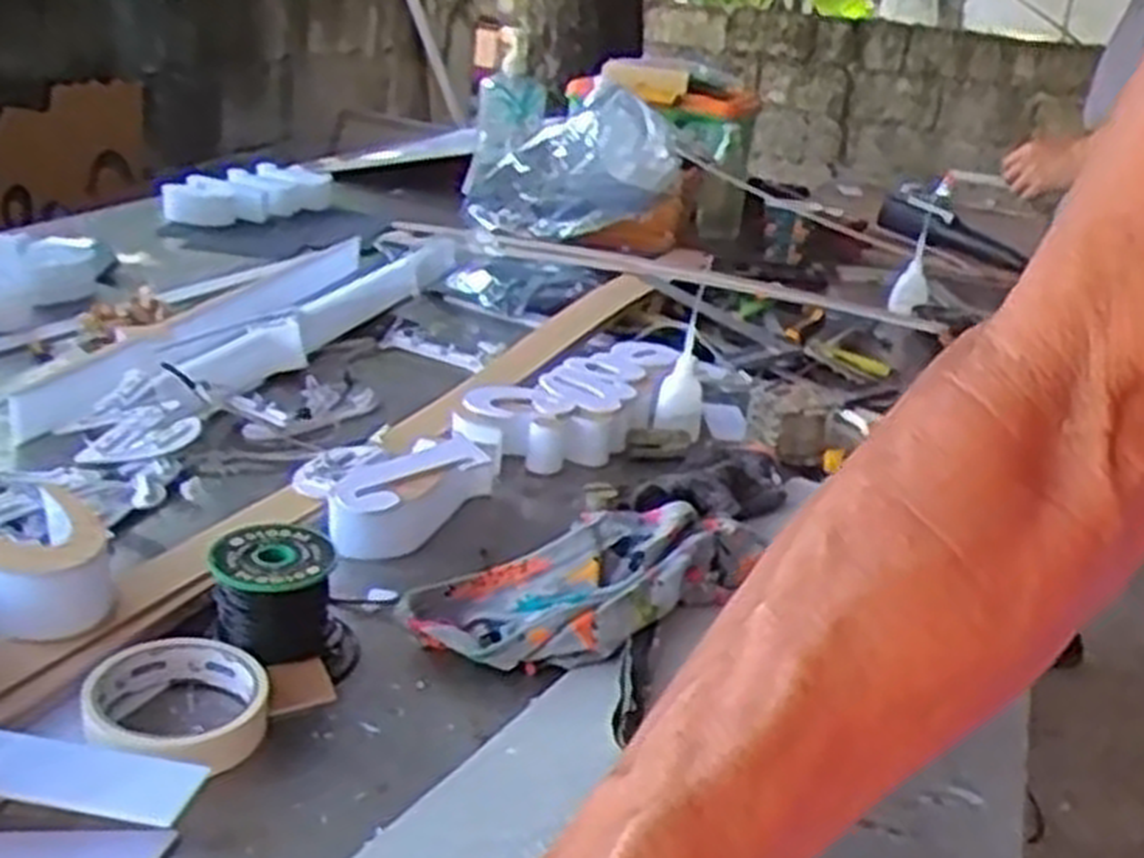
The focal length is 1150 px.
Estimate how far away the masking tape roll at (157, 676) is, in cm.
58.8
